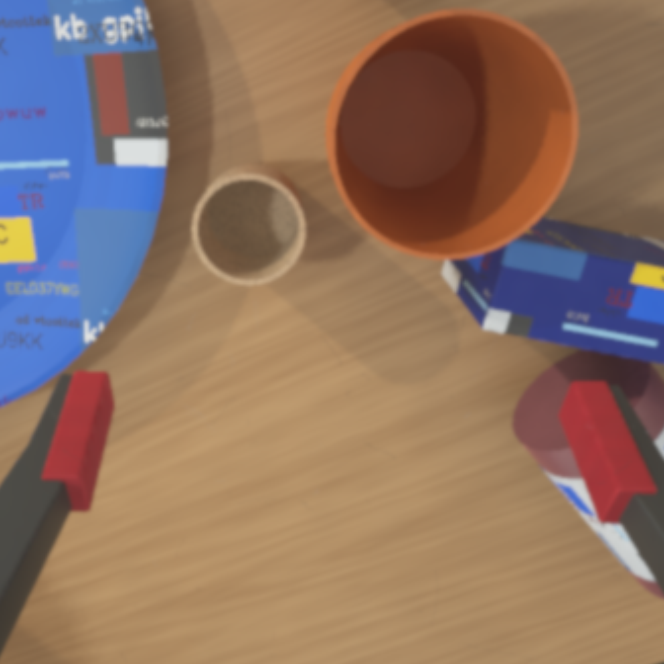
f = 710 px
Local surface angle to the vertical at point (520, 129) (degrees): 5 degrees
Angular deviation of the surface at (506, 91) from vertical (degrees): 6 degrees
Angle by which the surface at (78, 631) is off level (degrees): 0 degrees
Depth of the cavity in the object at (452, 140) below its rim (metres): 0.08 metres
